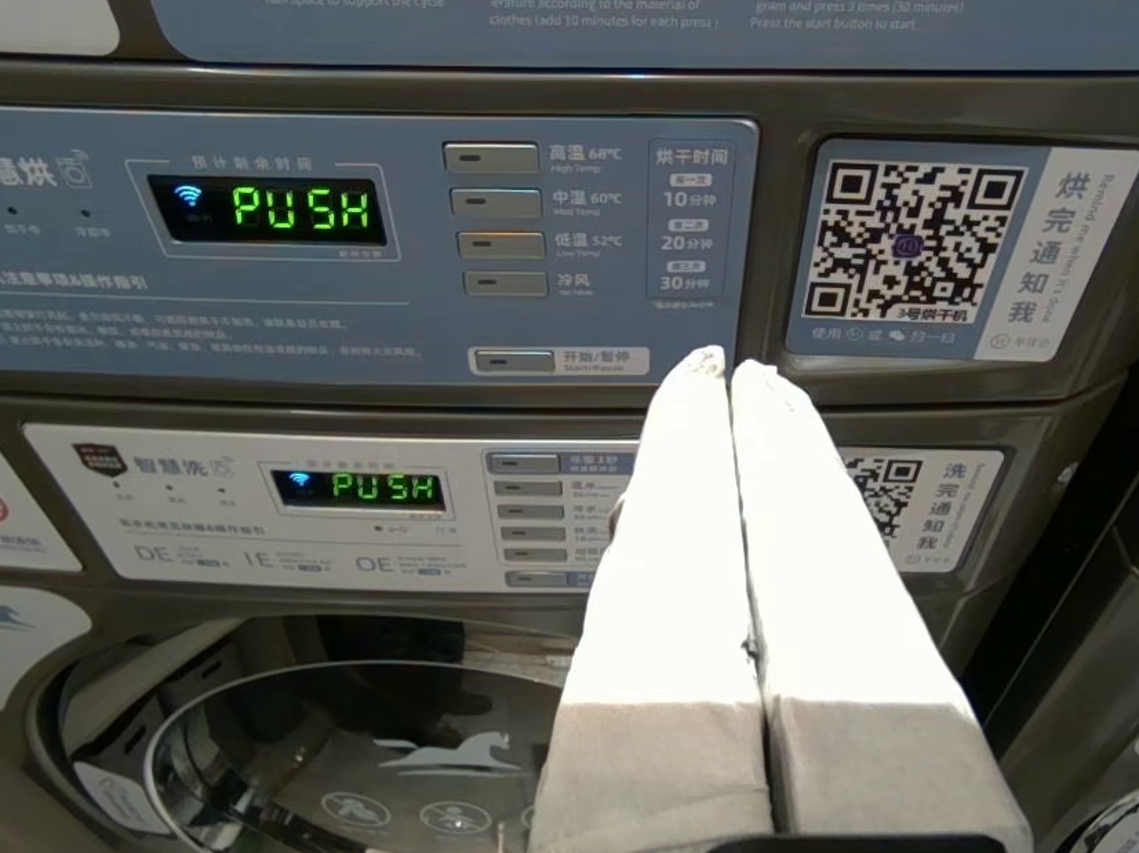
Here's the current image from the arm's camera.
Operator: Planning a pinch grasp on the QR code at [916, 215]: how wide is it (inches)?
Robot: 2.4 in
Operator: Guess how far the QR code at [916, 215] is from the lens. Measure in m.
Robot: 0.286 m
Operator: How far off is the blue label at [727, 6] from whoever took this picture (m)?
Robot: 0.232 m
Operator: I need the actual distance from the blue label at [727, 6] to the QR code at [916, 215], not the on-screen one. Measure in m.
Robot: 0.093 m
